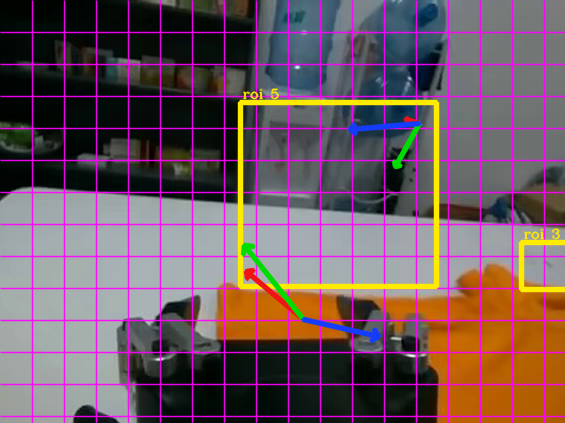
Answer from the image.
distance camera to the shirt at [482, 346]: 408 mm
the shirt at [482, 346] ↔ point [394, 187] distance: 1592 mm
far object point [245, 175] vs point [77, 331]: point [245, 175]
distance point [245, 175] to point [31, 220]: 1291 mm
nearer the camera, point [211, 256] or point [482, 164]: point [211, 256]
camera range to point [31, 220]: 491 mm
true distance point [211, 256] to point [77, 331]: 189 mm
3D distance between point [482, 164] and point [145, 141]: 1813 mm
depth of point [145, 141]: 1745 mm
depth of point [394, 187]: 1941 mm
